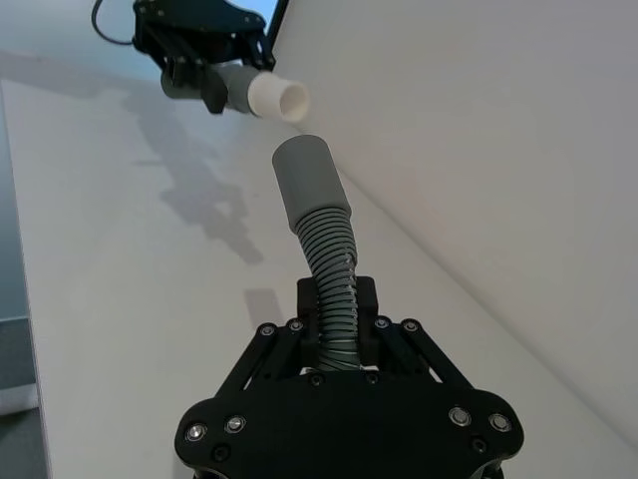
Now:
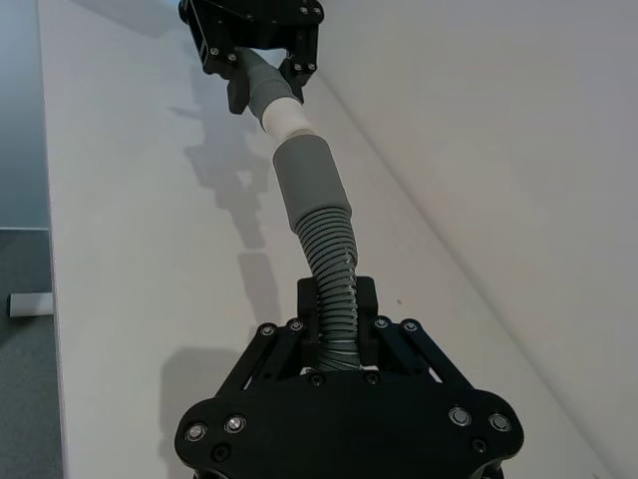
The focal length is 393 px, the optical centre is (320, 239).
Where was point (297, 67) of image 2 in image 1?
moved
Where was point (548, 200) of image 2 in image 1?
[522, 199]
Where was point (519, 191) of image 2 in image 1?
[492, 195]
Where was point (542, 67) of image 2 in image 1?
[487, 77]
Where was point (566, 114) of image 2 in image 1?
[519, 115]
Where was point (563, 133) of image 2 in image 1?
[521, 133]
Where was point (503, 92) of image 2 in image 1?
[456, 106]
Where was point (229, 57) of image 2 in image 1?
moved
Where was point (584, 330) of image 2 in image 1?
[588, 321]
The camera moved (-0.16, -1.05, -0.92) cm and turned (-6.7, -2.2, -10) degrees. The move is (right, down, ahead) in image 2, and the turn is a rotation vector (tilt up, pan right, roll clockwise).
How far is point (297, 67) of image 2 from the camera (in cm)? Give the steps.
In image 1: it moved, so can't triangulate
Estimated depth ≈ 23.9 cm
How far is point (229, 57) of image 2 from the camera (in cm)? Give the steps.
In image 1: it moved, so can't triangulate
Estimated depth ≈ 22.1 cm
